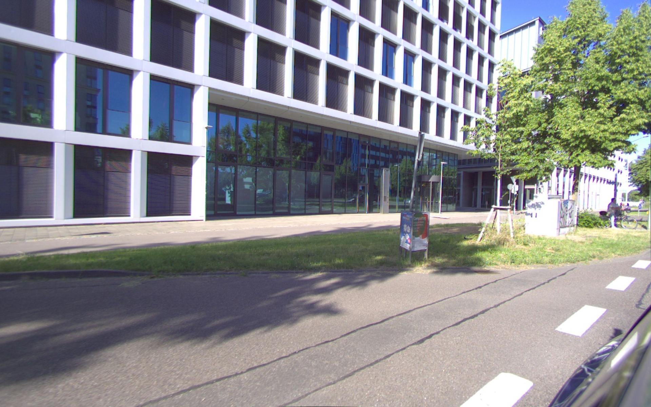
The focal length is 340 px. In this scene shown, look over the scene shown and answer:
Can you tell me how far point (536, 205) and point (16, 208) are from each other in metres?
20.3

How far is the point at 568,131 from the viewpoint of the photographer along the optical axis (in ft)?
47.6

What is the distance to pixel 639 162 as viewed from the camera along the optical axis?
62909 millimetres

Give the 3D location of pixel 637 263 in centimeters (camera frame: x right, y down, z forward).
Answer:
(776, 150, 826)

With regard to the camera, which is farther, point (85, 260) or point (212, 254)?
point (212, 254)

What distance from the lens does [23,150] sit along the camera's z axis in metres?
12.8

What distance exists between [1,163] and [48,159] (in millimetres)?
1385

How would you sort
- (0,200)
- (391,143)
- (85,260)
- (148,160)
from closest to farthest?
(85,260) < (0,200) < (148,160) < (391,143)

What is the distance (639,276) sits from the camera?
6759 millimetres

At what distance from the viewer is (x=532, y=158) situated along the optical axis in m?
19.0

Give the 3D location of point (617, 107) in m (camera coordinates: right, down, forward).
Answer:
(11.81, -3.54, 13.43)

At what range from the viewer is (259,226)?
52.6 feet

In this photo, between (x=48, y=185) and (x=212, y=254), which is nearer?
(x=212, y=254)

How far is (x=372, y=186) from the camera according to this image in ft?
97.2

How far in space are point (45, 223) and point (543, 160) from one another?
79.6ft

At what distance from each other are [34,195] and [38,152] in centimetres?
159

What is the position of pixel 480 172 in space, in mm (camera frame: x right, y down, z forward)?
(30118, -5013, 63504)

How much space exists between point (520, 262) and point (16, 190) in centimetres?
1687

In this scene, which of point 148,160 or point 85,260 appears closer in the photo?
point 85,260

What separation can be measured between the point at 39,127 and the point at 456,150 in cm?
3410

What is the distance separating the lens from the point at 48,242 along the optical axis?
1032 centimetres

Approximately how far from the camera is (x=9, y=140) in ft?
41.0

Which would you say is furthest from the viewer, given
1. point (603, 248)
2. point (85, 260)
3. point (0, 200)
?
point (0, 200)
